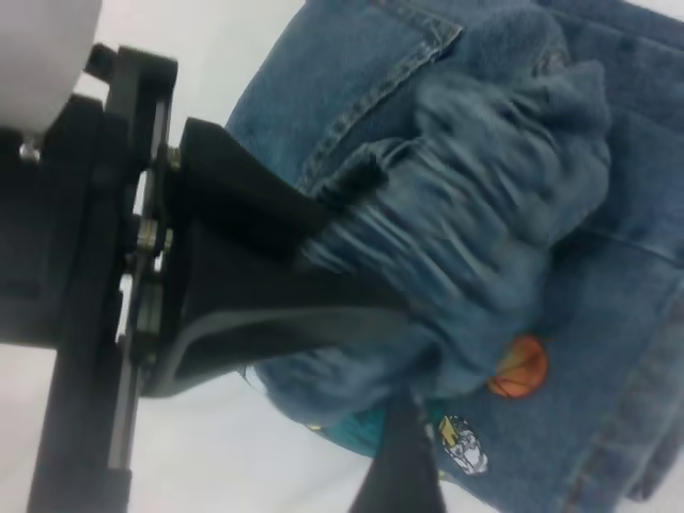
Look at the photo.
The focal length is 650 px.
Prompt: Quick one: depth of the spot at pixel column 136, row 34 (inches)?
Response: 18.8 in

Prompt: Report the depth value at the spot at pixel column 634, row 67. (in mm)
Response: 300 mm

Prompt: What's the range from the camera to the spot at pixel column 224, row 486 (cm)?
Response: 37.4 cm

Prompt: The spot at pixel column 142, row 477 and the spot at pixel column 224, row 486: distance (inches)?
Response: 2.6 in

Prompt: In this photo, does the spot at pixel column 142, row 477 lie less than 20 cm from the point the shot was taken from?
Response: no

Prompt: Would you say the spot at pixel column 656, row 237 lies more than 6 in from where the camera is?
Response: yes

